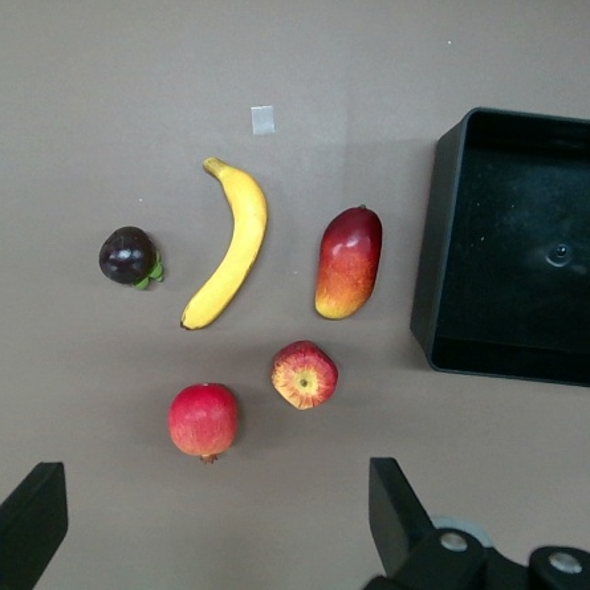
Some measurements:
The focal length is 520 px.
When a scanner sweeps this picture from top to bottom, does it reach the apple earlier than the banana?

no

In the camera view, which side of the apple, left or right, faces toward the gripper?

left

